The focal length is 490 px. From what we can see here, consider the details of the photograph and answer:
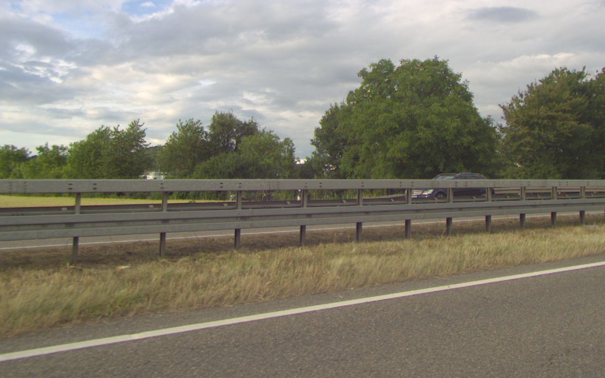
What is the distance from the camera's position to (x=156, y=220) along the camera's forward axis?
24.5 ft

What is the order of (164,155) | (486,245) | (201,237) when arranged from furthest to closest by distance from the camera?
(164,155) → (201,237) → (486,245)

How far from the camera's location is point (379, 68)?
37.8 m

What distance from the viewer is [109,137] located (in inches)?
2503

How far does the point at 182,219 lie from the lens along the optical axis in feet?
25.1

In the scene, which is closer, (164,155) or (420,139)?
(420,139)

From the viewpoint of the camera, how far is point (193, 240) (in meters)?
8.80

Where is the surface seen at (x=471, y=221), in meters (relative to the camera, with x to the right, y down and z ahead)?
(4.39, 0.80, 12.78)

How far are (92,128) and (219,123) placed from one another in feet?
63.9

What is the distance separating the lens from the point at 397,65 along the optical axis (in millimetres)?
37586

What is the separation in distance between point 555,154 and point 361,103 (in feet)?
47.3

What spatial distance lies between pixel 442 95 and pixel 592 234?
26.5 m

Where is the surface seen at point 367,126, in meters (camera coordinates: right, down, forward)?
(4.64, -4.29, 34.61)

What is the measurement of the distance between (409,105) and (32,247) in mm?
28917

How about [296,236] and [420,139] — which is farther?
[420,139]

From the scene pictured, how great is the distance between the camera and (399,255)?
289 inches

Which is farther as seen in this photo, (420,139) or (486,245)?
(420,139)

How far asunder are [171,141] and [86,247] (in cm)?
5956

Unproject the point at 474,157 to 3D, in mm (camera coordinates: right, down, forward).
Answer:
(12444, -2234, 35399)

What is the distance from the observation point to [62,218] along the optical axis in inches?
265

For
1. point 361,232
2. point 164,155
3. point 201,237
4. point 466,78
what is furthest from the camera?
point 164,155

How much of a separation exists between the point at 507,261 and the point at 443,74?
31.3 metres

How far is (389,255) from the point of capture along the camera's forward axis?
7.36 metres
